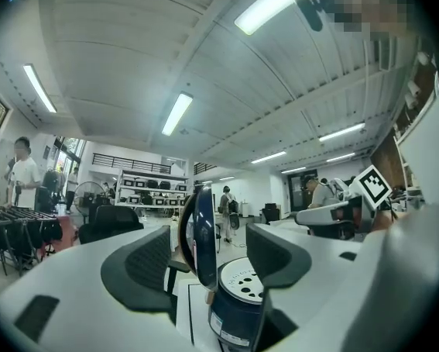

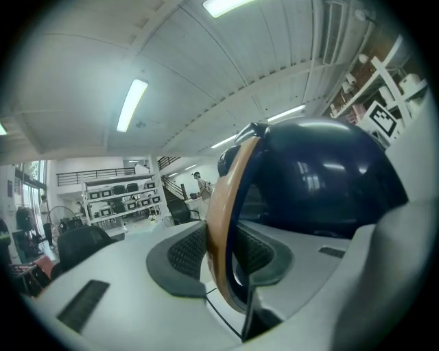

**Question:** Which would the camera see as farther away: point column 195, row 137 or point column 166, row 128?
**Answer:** point column 195, row 137

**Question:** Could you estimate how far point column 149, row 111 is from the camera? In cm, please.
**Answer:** 172 cm

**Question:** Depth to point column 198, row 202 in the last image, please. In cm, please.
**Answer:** 333 cm

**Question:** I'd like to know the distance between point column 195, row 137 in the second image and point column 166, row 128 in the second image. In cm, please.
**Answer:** 117 cm

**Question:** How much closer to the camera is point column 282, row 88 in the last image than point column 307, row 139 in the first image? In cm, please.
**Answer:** 126 cm

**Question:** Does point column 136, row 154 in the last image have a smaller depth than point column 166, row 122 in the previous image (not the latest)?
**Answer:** no

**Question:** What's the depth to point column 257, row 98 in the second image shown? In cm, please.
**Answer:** 220 cm

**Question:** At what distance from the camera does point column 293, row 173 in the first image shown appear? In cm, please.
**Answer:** 533 cm

